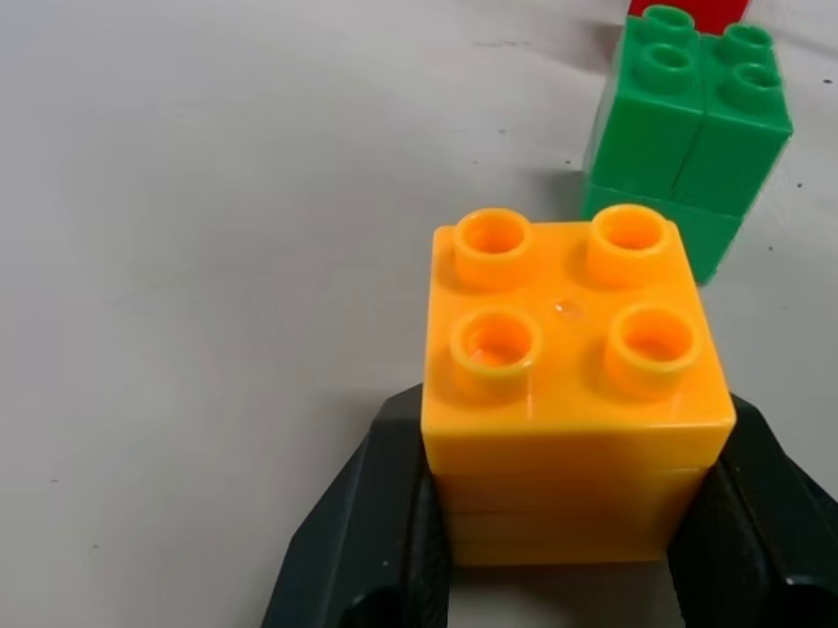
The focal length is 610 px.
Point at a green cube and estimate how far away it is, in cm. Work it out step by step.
Pixel: (746, 130)
Edges: (706, 114), (792, 130)
Apparent span = √((792 - 706)² + (130 - 114)²) = 87 px
Real span ≈ 1.6 cm
Depth = focal length × real span / apparent span = 610 × 1.6 / 87 = 11.2 cm
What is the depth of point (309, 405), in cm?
10.5
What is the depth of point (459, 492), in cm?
7.4
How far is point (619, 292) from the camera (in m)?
0.076
